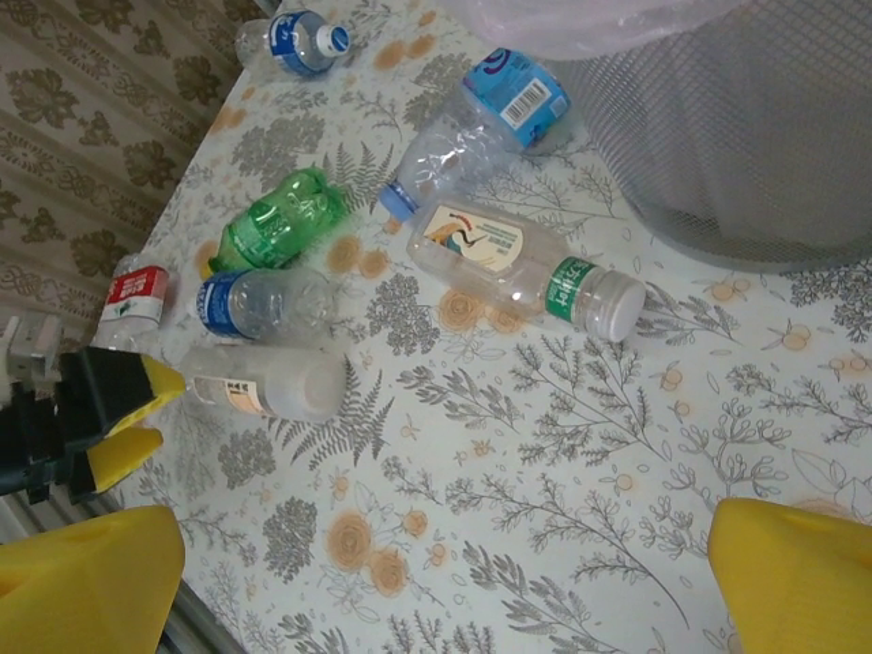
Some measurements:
**Suppose the green-labelled bottle seen at (279, 225) is centered in the frame; which way should the camera turn to center the white-capped bottle seen at (495, 255) instead, right or left?**
right

**If you tore the picture into two strips with a vertical tear separating the green-labelled bottle seen at (279, 225) from the white-capped bottle seen at (495, 255), which strip would the white-capped bottle seen at (495, 255) be on, the left or right strip?**
right

